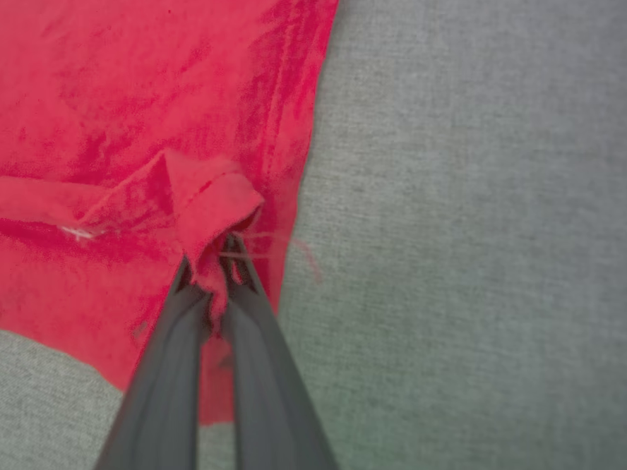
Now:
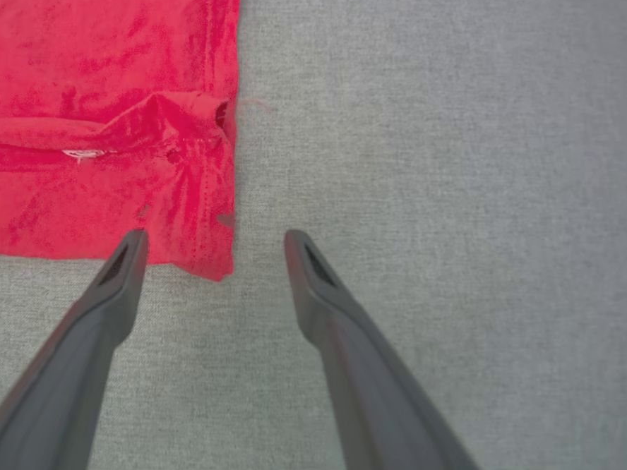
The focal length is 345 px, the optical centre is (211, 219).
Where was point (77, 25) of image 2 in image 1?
[124, 54]
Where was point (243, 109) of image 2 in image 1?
[313, 184]
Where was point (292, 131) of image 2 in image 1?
[379, 225]
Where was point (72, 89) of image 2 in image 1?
[101, 133]
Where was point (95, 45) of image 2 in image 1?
[140, 80]
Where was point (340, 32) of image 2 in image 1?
[472, 88]
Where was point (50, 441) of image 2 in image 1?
on the gripper
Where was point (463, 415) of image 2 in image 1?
out of view
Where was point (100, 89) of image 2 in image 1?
[134, 136]
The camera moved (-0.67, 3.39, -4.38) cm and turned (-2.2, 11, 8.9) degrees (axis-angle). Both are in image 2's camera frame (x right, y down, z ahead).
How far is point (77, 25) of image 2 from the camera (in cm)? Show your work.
Same point in image 1: (124, 54)
Lens distortion: small
Without the rotation = (124, 54) rotated by (2.2, -11, -8.9) degrees = (18, 46)
Shift in x = 18 - 77 = -59 px
Pixels from centre = 18 - 211 = -193 px
Depth = (focal length * move right - pixels from centre * move ahead) / shift = (345 * (-0.67) - (-193) * (-4.38)) / (-59) = (-231.15 - 845.34) / (-59) = -1076.49 / (-59) = 18.2 cm
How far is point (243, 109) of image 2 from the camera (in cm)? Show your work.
Same point in image 1: (313, 184)
Lens distortion: small
Without the rotation = (313, 184) rotated by (2.2, -11, -8.9) degrees = (237, 162)
Shift in y = 162 - 109 = 53 px
Pixels from centre = 162 - 219 = -57 px
Depth = (focal length * move down - pixels from centre * move ahead) / shift = (345 * 3.39 - (-57) * (-4.38)) / 53 = (1169.55 - 249.66) / 53 = 919.89 / 53 = 17.4 cm
